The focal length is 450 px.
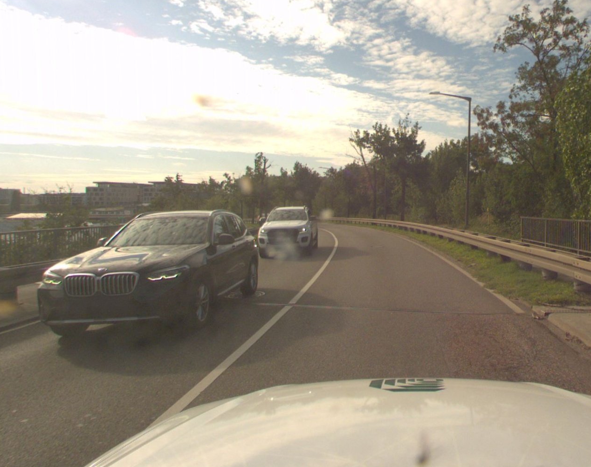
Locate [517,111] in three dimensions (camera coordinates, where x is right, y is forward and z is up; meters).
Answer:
(8.44, 15.75, 4.59)

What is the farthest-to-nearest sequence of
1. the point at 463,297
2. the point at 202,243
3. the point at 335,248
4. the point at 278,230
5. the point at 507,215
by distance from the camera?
1. the point at 507,215
2. the point at 335,248
3. the point at 278,230
4. the point at 202,243
5. the point at 463,297

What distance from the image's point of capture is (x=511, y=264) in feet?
30.4

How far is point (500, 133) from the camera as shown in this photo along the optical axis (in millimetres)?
16869

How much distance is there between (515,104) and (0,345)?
56.6 ft

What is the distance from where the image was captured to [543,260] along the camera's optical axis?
23.2 ft

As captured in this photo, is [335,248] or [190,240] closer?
[190,240]

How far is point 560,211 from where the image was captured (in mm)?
14844

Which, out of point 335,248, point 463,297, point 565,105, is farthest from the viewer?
point 335,248

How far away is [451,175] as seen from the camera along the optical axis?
4162 centimetres

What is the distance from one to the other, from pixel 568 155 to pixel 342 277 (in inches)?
312

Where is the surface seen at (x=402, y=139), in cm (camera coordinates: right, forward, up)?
(799, 3282, 697)

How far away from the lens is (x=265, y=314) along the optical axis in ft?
24.1

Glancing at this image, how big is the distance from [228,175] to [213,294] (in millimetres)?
72400

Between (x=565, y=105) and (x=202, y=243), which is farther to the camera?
(x=565, y=105)

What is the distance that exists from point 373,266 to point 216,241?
6.07m

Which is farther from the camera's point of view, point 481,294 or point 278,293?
point 278,293

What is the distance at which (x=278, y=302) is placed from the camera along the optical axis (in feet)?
27.2

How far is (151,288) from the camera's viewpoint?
6.12 metres

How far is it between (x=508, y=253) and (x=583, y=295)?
294 centimetres

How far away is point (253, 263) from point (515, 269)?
5.43 m

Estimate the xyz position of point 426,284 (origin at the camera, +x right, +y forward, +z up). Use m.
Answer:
(2.66, 8.93, -1.04)

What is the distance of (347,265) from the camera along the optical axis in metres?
13.1
